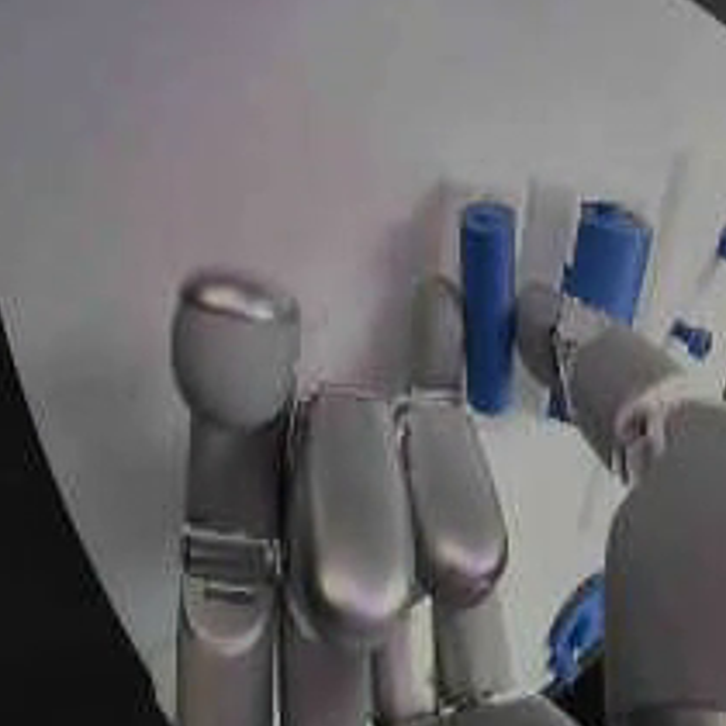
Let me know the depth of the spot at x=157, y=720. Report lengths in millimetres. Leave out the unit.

149

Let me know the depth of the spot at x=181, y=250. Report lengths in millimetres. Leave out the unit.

104

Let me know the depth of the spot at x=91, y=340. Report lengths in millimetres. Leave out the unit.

101

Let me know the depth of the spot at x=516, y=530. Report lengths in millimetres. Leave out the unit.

203

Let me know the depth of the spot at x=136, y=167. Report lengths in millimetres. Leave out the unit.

93

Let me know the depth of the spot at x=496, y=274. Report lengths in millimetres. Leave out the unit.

115

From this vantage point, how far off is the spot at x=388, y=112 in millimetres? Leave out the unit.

111

